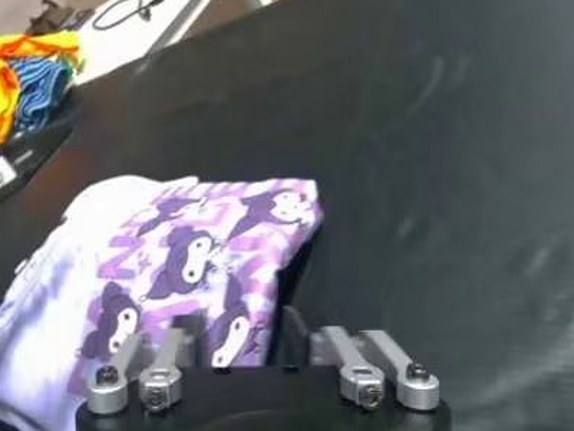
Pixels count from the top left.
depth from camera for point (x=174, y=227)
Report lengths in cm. 27.9 centimetres
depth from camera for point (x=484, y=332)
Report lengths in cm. 20.6 centimetres
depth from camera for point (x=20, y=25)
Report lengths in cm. 330.5 centimetres
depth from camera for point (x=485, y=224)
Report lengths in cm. 24.1 centimetres
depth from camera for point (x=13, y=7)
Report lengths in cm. 327.3 centimetres
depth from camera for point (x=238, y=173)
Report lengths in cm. 37.5 centimetres
